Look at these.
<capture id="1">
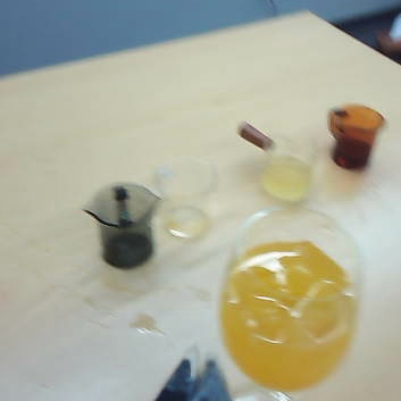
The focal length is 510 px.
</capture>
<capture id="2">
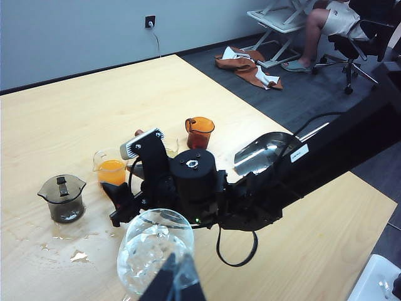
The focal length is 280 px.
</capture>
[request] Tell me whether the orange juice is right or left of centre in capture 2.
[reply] left
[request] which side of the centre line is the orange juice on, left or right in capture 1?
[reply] right
